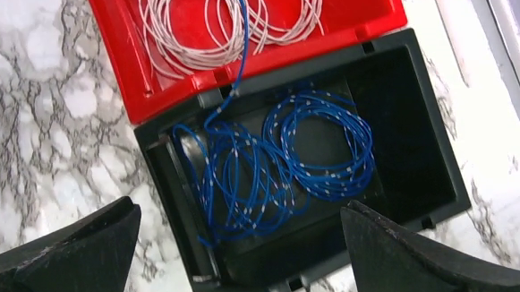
Query: How far across, left or right, is the black bin at x=420, y=170 from the jaws, in cm? Number only. Use signs: + is right.
Result: +12.0
Query: How far forward along the tool axis does the black bin at x=420, y=170 sit relative to the gripper's fingertips, in cm? Number only.
Result: 6.7
